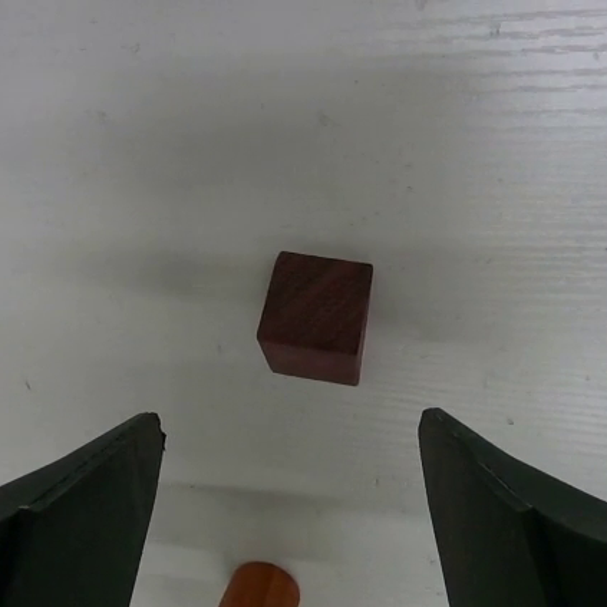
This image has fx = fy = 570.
### Quick one: is the dark red-brown block under 10 mm wide? Answer yes or no.
No

